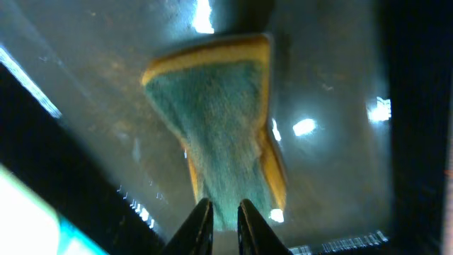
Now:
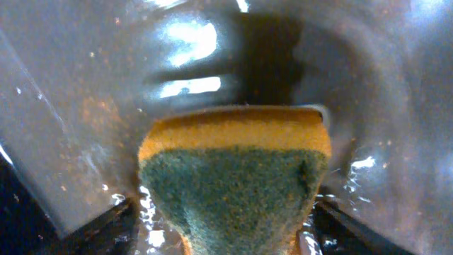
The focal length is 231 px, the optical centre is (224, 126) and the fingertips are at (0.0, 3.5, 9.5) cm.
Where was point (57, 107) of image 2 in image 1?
[77, 71]
